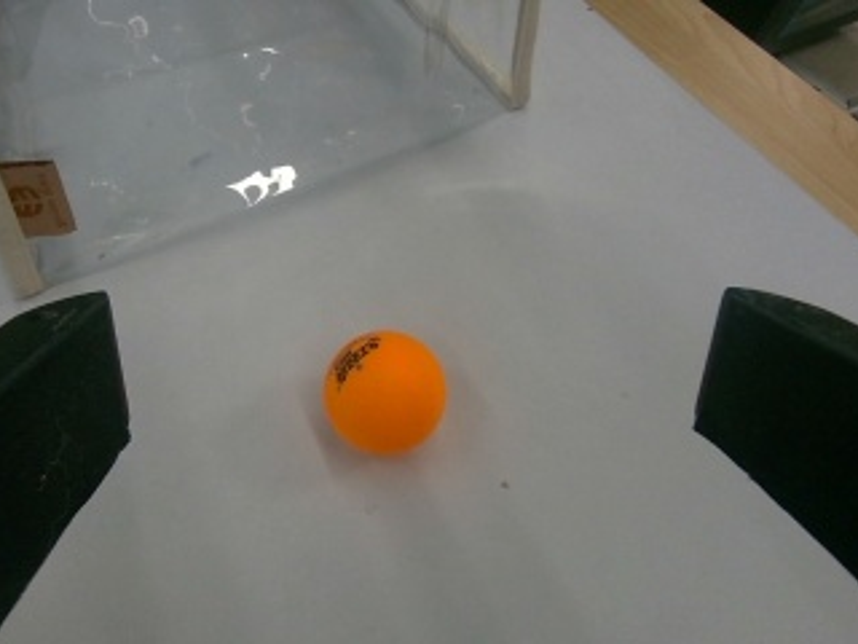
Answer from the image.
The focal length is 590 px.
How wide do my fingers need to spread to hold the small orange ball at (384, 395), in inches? 1.5 inches.
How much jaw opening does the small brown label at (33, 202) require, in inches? 0.7 inches.
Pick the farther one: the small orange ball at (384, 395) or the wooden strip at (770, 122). The wooden strip.
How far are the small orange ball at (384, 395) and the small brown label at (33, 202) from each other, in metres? 0.139 metres.
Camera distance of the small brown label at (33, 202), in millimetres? 201 millimetres.
